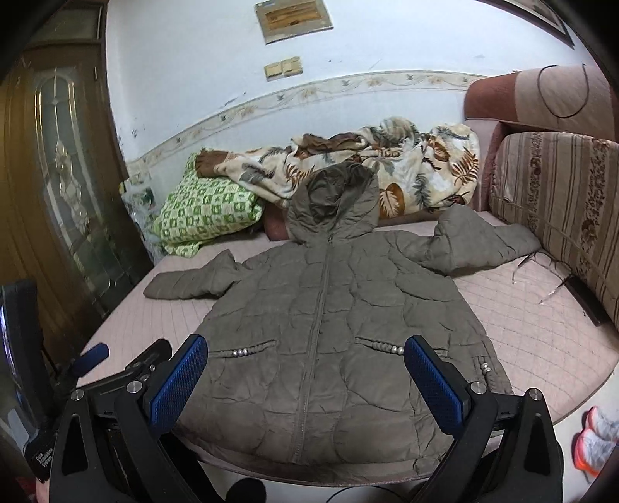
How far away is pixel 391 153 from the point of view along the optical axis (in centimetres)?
78.0

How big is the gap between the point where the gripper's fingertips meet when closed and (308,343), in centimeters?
25.0

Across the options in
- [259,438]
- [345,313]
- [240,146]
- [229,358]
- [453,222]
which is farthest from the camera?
[240,146]

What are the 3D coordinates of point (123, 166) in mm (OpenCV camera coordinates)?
(-1072, -595, 1008)

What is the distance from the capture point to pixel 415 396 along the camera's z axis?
24.1cm

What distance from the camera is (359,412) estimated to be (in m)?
0.244

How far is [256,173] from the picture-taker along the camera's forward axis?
0.776 m

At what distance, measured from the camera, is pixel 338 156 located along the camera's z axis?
2.591 feet

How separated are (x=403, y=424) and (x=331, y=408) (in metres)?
0.092

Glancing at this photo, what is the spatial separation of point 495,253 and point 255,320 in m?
0.557

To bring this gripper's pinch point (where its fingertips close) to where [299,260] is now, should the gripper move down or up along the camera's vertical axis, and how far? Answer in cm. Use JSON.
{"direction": "up", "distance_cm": 5.4}

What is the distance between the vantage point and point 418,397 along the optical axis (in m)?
0.238

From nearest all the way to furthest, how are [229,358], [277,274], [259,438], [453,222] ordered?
[259,438]
[229,358]
[453,222]
[277,274]

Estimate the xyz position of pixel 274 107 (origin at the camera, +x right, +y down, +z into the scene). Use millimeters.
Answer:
(-140, -722, 899)

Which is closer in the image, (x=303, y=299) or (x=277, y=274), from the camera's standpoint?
(x=303, y=299)

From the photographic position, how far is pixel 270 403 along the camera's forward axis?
0.922ft

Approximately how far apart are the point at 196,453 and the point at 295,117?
116.6 centimetres

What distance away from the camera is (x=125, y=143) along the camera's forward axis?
985 mm

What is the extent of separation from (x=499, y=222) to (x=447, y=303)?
0.526 metres

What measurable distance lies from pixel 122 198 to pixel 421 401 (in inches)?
56.69

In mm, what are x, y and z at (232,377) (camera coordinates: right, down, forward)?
(-116, 172, 335)

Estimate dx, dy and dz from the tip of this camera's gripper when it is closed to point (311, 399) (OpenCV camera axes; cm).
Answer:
(0.6, 13.3, 14.6)

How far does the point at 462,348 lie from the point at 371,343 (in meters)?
0.141

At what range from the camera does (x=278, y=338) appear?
1.271 feet

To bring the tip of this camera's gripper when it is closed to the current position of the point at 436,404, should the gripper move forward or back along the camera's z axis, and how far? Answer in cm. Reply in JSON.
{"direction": "back", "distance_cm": 5.7}

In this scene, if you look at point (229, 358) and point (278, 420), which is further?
point (229, 358)

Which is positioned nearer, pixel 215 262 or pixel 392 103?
pixel 215 262
